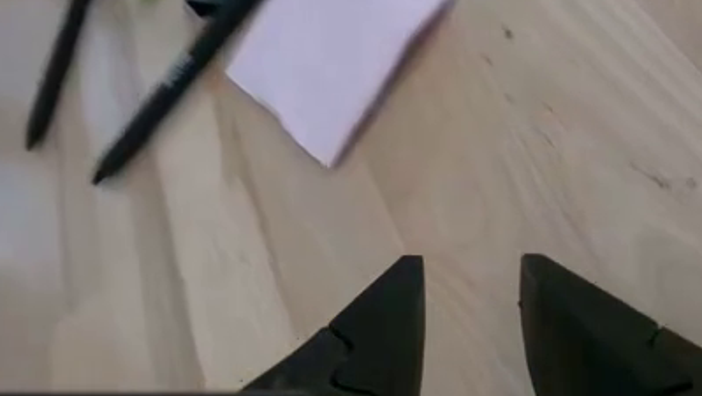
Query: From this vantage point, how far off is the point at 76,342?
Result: Depth: 268 millimetres.
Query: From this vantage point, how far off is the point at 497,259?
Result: Depth: 153 millimetres.
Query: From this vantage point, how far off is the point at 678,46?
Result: Depth: 136 millimetres.
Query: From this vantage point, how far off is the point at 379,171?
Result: Depth: 186 millimetres.
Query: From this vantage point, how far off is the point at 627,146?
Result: Depth: 138 millimetres.
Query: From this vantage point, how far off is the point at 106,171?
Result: Depth: 280 millimetres.
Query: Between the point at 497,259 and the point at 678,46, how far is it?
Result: My estimate is 73 millimetres.
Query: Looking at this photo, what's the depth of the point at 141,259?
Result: 254 millimetres.
